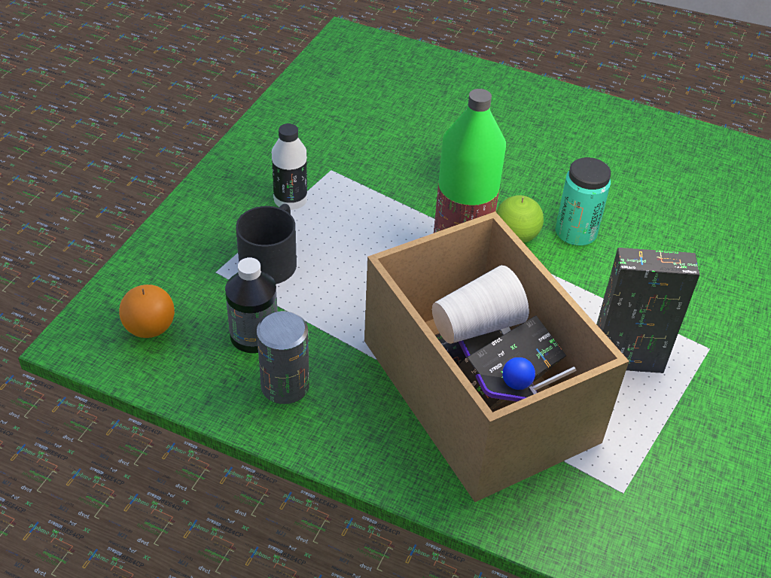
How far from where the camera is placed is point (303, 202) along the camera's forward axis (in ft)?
5.50

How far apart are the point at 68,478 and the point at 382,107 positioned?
1181mm

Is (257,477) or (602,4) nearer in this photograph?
(257,477)

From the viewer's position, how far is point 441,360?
1258 mm

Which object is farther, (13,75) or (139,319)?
(13,75)

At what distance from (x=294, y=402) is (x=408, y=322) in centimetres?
20.9

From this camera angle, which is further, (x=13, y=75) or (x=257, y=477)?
(x=13, y=75)

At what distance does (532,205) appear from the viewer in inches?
63.25

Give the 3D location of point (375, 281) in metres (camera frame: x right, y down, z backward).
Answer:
(-0.013, -0.009, -1.372)

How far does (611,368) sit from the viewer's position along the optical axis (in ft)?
4.11

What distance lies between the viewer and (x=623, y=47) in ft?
12.29

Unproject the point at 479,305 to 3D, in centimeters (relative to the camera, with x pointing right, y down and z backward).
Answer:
(11.9, 2.1, -131.2)

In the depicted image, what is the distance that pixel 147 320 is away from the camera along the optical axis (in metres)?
1.43

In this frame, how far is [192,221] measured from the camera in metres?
1.65

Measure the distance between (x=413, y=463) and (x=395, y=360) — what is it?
0.14 meters

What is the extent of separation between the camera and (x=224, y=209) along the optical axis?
167.3 centimetres

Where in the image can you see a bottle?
[289,168]

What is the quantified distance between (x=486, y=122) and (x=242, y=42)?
244.6 centimetres

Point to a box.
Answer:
(647, 304)
